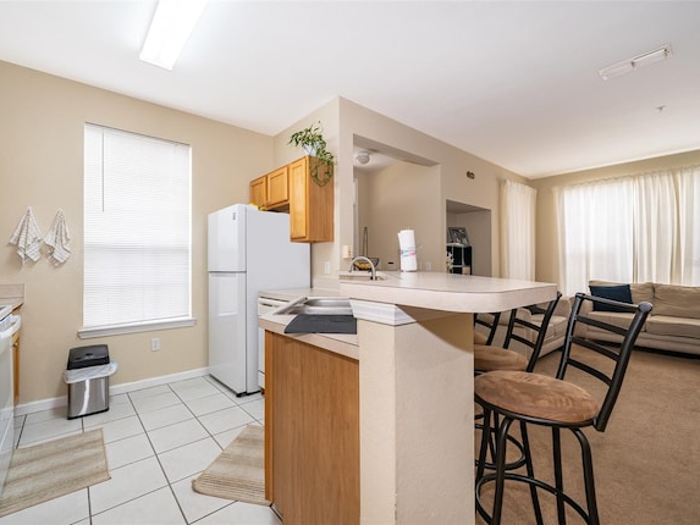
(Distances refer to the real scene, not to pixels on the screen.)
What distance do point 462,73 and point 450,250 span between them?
2853 millimetres

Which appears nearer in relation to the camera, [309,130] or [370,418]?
[370,418]

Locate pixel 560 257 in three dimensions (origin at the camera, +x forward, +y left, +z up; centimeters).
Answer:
(586, -378, 10)

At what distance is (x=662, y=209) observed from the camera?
492 cm

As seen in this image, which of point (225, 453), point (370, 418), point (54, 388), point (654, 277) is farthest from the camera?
point (654, 277)

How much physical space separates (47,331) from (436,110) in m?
4.19

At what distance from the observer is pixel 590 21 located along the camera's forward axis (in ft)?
7.40

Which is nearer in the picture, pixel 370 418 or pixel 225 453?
pixel 370 418

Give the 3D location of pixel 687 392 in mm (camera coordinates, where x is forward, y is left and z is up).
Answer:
(3072, -3131, -1212)

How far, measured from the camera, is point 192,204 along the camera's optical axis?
330cm

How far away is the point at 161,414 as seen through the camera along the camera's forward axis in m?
2.47

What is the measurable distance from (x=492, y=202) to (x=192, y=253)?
15.0 ft

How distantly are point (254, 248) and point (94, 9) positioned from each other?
1917 millimetres

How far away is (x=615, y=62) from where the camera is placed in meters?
2.73

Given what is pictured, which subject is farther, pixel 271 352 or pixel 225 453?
pixel 225 453

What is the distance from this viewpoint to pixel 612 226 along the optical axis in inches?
210

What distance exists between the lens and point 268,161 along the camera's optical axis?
3896 millimetres

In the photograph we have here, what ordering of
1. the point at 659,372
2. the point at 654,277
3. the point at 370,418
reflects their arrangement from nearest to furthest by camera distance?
the point at 370,418 < the point at 659,372 < the point at 654,277

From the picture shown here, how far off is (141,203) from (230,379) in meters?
1.93

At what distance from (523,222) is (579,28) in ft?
12.5

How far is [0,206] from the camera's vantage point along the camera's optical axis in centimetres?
235

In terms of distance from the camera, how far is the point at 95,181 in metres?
2.79

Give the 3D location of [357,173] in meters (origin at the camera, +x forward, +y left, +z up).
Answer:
(5.42, -0.11, 1.52)
